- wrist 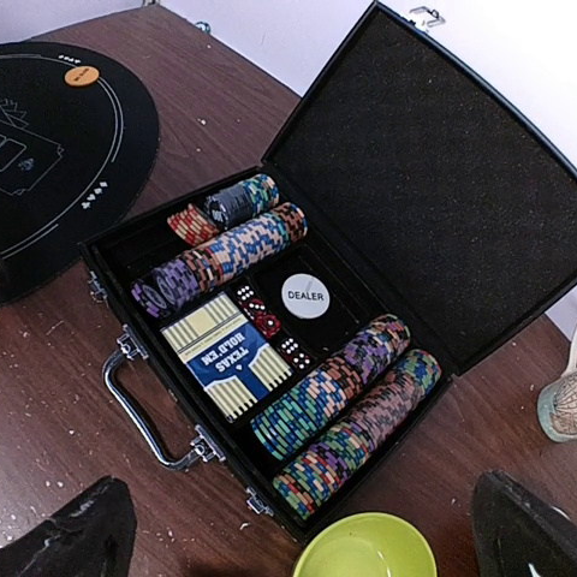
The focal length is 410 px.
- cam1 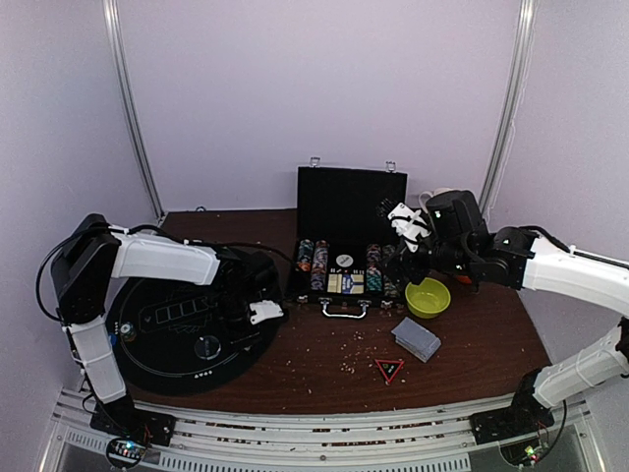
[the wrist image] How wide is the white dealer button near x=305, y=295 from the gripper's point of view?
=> 0.047 meters
